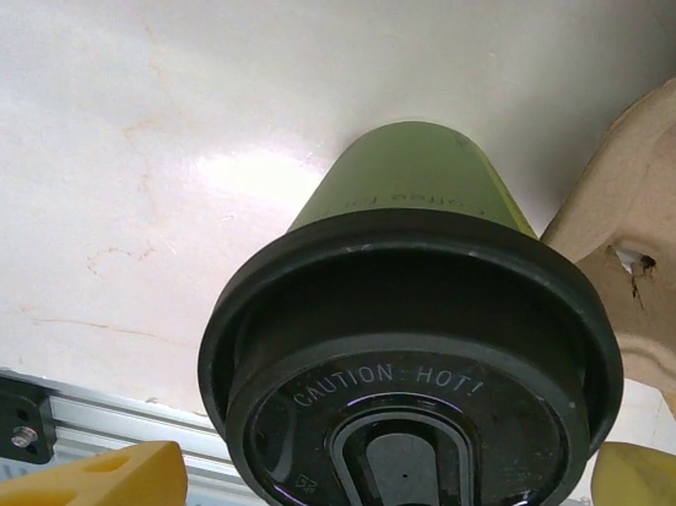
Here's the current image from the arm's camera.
Prompt: Would it be wrong to say the carrier is in the left half of the picture?
Response: Yes

Prompt: Suppose the picture is shown in a mirror. Does the carrier then appear on the right?
Response: No

Prompt: Considering only the carrier and the coffee cup, is the coffee cup in the background or the foreground?
Response: The foreground

Prompt: Would the camera flash's light be stronger by the time it reached the coffee cup than at the carrier?
Response: Yes

